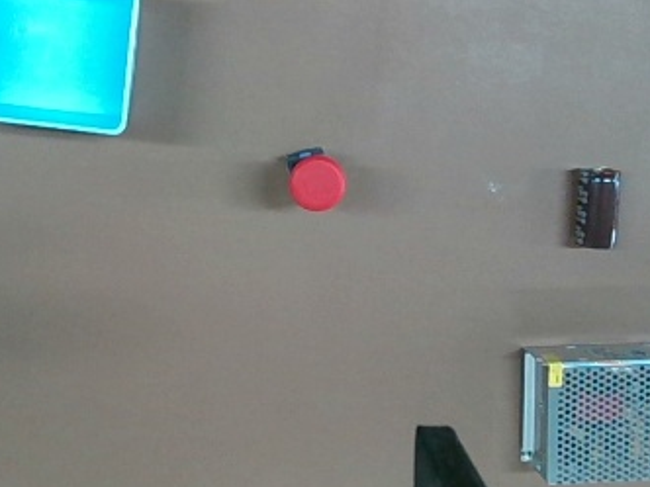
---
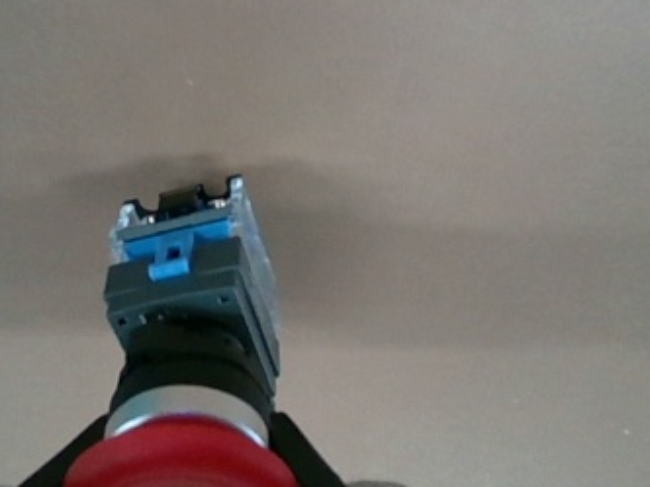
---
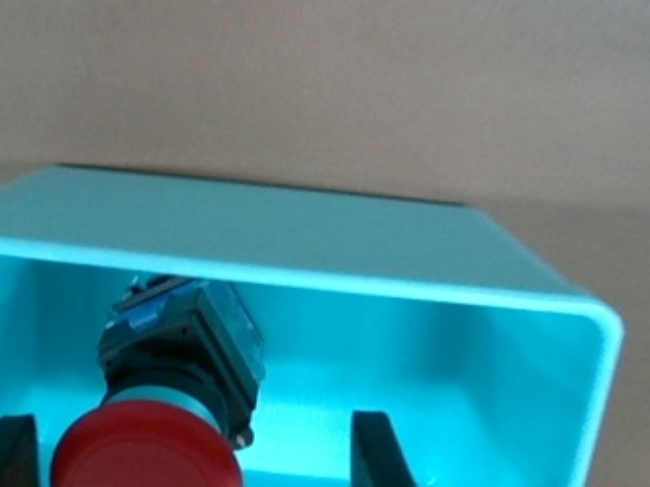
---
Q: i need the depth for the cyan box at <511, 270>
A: 16.2 cm
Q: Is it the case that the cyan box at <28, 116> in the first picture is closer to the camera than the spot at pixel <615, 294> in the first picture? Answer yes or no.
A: yes
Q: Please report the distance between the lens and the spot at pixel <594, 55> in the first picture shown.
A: 61.1 cm
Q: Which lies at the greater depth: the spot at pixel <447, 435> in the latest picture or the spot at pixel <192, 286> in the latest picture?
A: the spot at pixel <447, 435> in the latest picture
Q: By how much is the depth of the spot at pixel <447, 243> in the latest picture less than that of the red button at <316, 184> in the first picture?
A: 34.6 cm
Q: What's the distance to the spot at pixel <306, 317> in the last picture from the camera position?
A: 22.6 cm
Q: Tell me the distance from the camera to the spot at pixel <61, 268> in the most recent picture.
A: 21.6 cm
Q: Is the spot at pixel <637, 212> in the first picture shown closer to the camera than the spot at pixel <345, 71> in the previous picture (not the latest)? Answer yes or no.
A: no
